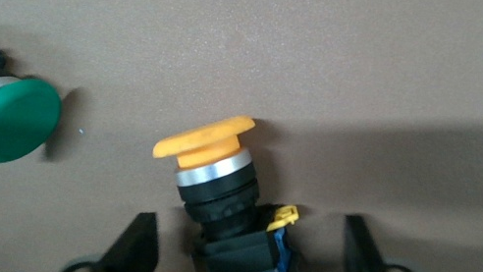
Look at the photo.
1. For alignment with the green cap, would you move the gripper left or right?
left
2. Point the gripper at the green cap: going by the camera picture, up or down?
up
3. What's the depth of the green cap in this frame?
15 cm
